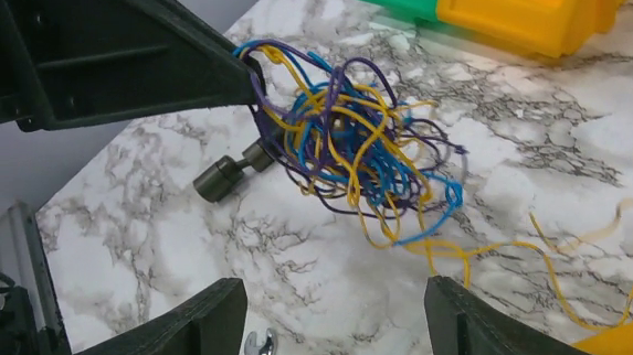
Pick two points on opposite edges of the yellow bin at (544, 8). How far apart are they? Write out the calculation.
Physical span ≈ 13.2 cm
Opposite edges: (436, 10), (615, 10)
Span in the image = 615 - 436 = 179 px
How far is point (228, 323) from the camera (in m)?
0.128
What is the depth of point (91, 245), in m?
0.474
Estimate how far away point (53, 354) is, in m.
0.406
